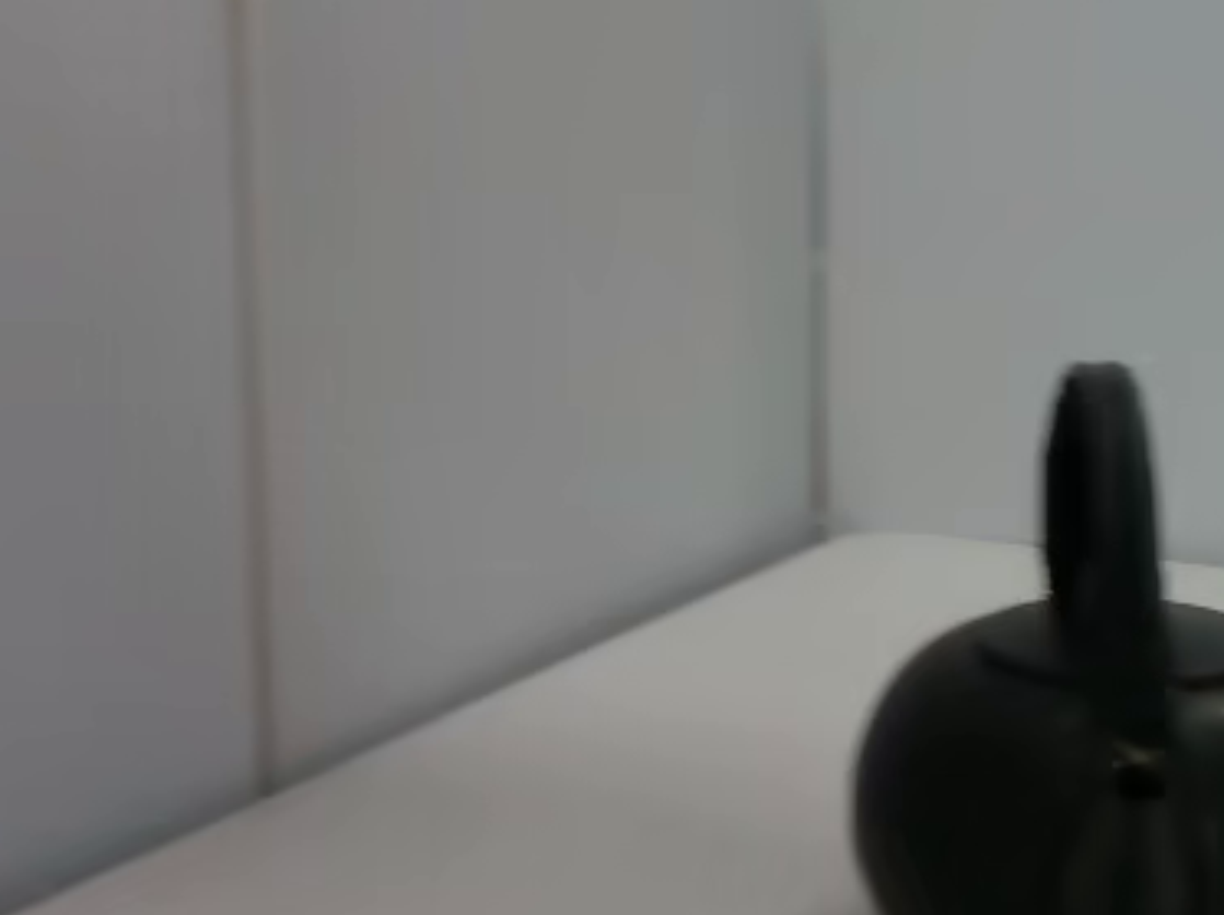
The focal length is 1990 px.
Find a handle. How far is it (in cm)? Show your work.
Position in the image: (1097, 464)
Edge pixels: (1085, 365), (1118, 737)
Span in pixels = sqrt((1118 - 1085)^2 + (737 - 365)^2) = 373 px
Physical span ≈ 8.6 cm
Depth = focal length * physical span / span in pixels = 1990 * 8.6 / 373 = 45.9 cm
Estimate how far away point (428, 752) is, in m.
0.70
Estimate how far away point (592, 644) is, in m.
0.83
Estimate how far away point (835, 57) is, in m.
0.97
